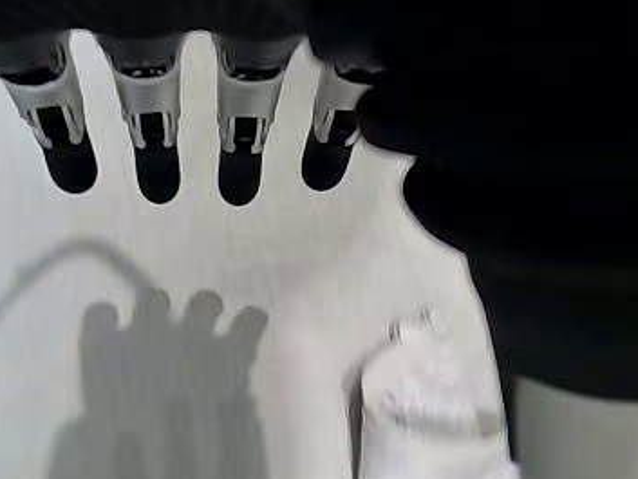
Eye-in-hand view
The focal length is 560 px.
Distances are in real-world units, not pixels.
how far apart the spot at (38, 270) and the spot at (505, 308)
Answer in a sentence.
A straight line from the spot at (38, 270) to the spot at (505, 308) would be 19.6 centimeters long.
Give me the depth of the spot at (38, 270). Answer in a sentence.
The distance from the camera to the spot at (38, 270) is 21.1 centimeters.
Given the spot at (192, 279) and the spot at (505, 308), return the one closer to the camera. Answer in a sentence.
In the comparison between the spot at (192, 279) and the spot at (505, 308), the closer to the camera is the spot at (505, 308).
